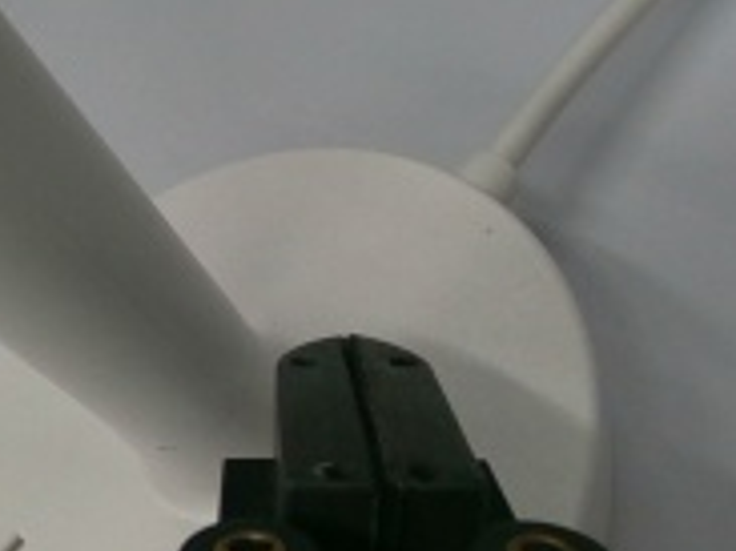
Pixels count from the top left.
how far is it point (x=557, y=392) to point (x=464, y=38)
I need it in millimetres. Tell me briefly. The distance is about 104 mm.
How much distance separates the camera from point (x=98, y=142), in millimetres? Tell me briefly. 82 mm, roughly.
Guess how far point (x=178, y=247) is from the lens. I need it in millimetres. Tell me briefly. Point (x=178, y=247) sits about 94 mm away.
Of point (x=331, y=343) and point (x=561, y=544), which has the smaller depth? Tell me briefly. Point (x=561, y=544), it seems.
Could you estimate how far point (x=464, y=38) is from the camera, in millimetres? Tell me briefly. The depth is 195 mm.
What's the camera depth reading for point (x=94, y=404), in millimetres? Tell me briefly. Roughly 99 mm.
